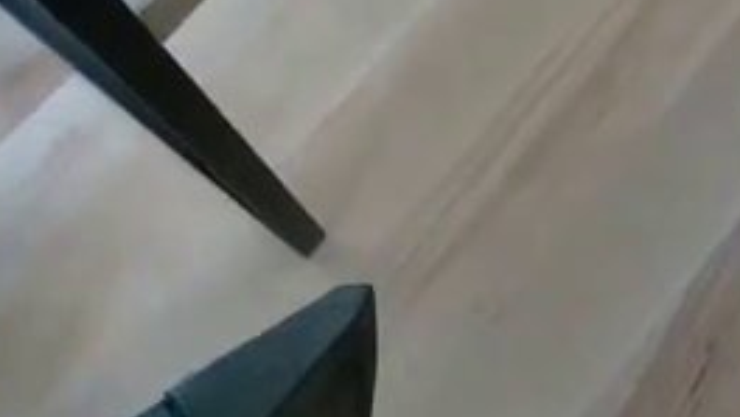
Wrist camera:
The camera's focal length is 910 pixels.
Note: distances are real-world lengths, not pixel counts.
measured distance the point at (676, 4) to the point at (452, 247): 11.9cm
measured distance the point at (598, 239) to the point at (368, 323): 20.5cm
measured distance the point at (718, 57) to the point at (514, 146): 7.9cm
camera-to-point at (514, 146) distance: 30.9cm
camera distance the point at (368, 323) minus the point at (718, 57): -20.0cm
